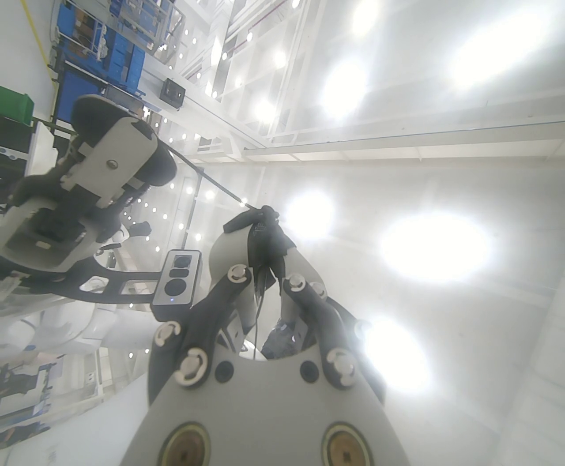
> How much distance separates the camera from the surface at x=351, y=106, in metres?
Close to 2.726 m.
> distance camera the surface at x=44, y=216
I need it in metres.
0.119 m, roughly.
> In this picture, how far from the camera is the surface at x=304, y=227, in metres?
Looks like 2.915 m.
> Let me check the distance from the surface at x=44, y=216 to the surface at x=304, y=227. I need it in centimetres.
I'd say 286.6 cm.
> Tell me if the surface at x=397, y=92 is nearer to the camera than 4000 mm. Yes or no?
yes
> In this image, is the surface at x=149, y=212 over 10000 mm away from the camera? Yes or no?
no
